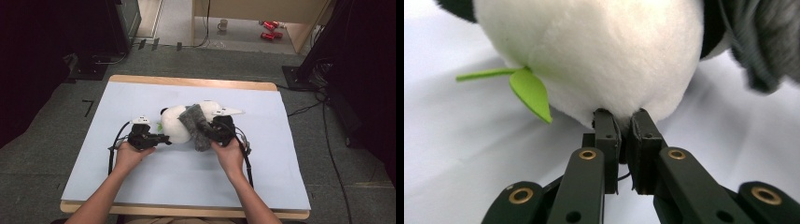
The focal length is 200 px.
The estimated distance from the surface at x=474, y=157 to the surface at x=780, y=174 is 280 millimeters.
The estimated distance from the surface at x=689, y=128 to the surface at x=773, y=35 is 100 millimeters.
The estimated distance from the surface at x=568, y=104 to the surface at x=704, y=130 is 159 millimeters.
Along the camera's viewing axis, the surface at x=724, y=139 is 209 millimeters out.
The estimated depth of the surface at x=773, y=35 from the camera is 122 millimeters.
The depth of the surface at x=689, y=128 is 198 millimeters.
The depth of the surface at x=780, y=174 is 211 millimeters.
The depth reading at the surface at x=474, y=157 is 117 millimeters.
